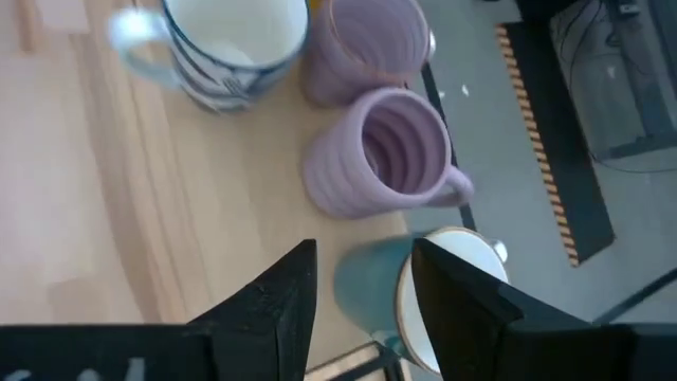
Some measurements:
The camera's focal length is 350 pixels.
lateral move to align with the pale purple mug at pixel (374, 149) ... 0.022 m to the right
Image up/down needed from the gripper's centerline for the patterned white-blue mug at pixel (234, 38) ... up
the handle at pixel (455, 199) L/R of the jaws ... right
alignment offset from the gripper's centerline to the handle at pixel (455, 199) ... 0.085 m to the right / 0.046 m down
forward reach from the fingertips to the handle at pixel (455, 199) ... 0.160 m
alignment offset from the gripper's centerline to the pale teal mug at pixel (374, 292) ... 0.016 m to the right / 0.093 m down
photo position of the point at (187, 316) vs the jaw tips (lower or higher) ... lower
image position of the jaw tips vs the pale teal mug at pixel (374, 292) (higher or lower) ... higher
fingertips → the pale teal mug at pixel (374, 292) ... 0.139 m
